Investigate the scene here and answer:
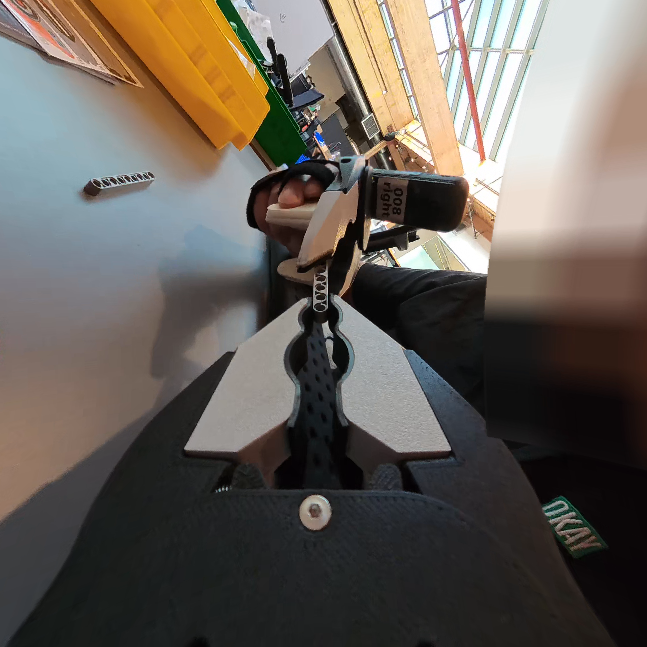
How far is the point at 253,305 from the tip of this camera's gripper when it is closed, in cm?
15.5

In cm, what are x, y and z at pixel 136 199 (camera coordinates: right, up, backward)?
(-14.7, 9.8, -21.4)

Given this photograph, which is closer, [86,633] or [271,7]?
[86,633]

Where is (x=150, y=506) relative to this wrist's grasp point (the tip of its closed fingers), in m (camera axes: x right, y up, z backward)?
(-0.034, -0.051, 0.098)

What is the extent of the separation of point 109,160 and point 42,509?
0.756 feet

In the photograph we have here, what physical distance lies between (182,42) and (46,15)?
152 mm

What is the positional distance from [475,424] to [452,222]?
216 mm

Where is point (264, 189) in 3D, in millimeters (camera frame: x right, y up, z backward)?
(-51, 116, -234)

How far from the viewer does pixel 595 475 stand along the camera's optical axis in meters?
0.223

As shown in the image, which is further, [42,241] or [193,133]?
[193,133]

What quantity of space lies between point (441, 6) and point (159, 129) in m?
7.645

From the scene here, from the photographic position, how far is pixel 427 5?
4543 millimetres

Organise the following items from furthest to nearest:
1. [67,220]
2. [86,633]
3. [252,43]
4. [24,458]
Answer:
[252,43] > [67,220] > [24,458] > [86,633]

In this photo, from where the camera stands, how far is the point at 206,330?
0.687ft

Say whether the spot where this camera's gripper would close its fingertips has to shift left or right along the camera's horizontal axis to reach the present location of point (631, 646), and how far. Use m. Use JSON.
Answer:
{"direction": "right", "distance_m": 0.194}

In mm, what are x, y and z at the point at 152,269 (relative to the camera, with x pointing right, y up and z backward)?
(-122, 39, -193)

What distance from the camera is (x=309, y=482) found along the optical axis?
0.632ft

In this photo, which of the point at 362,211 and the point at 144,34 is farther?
the point at 144,34

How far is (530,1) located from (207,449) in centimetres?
744.9

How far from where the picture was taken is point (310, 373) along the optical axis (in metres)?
0.277

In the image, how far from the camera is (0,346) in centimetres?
10.6

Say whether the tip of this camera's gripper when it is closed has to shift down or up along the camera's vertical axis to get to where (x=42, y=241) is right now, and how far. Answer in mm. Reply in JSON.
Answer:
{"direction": "up", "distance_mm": 27}

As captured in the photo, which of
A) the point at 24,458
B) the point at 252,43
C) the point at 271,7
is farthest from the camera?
the point at 271,7

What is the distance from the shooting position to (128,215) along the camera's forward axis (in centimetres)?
19.9

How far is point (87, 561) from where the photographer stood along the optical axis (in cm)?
4.8

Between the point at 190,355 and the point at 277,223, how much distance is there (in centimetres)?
10.9

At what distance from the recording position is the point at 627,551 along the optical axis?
191 millimetres
